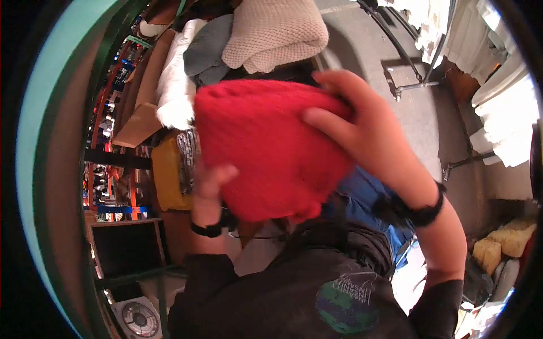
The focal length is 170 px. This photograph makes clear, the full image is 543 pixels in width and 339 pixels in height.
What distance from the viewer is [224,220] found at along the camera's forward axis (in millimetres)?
330

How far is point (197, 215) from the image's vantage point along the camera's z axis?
29.7 centimetres

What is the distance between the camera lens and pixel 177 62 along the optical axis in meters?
0.53

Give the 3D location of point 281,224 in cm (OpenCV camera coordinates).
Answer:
(0.7, 25.2, 68.3)

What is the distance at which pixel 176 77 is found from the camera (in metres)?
0.54

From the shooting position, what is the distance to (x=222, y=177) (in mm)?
230

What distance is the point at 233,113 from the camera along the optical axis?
0.512 feet

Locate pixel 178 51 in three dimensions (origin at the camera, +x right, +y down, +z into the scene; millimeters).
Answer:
(-444, -493, 543)

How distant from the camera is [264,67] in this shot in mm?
459

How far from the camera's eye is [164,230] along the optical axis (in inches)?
44.30

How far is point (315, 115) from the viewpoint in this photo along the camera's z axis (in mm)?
162
